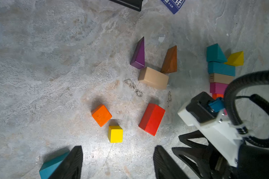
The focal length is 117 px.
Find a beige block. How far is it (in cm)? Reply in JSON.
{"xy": [153, 78], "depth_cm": 25.5}
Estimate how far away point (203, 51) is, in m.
0.334
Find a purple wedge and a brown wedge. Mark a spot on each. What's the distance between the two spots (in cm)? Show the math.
Purple wedge: at (138, 56), depth ≈ 24.7 cm
Brown wedge: at (170, 60), depth ≈ 27.6 cm
Offset across the image ≈ 8.0 cm
Depth offset = 27.6 - 24.7 = 2.9 cm
Straight-line distance = √(offset across the image² + depth offset²) = √(8.0² + 2.9²) = 8.5 cm
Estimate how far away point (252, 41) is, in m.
0.393
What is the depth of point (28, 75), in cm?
21.7
